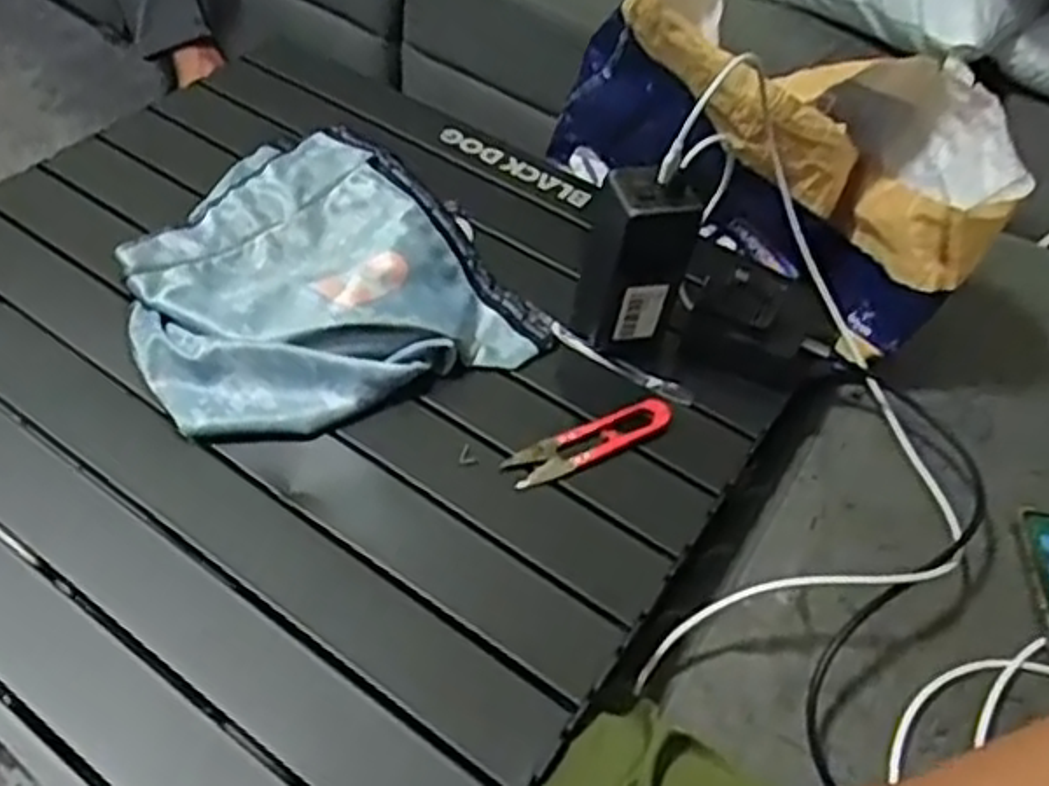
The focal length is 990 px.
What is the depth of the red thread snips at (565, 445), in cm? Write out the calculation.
Edges: (505, 470), (669, 402)
Real size ≈ 11.6 cm
Apparent size = √((669 − 505)² + (470 − 402)²) = 178 px
Distance from the camera = focal length × real size ÷ apparent size = 990 × 11.6 ÷ 178 = 64.5 cm
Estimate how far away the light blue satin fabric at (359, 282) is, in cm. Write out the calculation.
Edges: (129, 343), (471, 229)
Real size ≈ 26.2 cm
Apparent size = √((471 − 129)² + (343 − 229)²) = 360 px
Distance from the camera = focal length × real size ÷ apparent size = 990 × 26.2 ÷ 360 = 72.0 cm
